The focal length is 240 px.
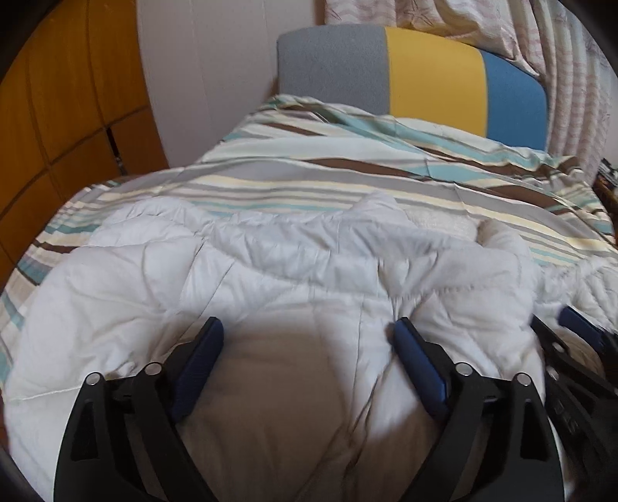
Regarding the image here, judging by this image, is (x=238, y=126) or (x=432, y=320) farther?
(x=238, y=126)

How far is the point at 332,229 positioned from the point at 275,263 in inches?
1.45

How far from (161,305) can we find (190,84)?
141.7 cm

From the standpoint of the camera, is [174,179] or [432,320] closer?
[432,320]

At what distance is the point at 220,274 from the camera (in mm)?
128

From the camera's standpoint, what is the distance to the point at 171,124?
112.6cm

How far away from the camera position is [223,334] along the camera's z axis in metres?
0.10

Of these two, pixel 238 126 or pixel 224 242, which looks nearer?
pixel 224 242

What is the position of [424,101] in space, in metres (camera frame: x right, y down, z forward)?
(0.387, -0.532, 0.603)

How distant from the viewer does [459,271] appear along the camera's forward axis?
11.4 cm

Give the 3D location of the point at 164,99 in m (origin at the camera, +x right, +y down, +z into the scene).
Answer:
(-0.870, -0.966, 0.999)

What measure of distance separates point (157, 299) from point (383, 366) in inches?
4.80

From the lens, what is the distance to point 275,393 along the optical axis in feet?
0.27

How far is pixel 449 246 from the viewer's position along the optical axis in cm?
12.5

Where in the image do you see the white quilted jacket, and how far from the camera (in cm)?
[270,270], 12.9 cm

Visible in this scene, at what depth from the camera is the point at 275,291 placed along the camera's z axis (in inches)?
4.88

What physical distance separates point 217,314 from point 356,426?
86mm

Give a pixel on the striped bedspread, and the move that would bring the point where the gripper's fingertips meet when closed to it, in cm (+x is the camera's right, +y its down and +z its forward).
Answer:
(347, 170), offset (5.3, -15.7, 17.6)

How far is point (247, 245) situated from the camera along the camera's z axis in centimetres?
13.2
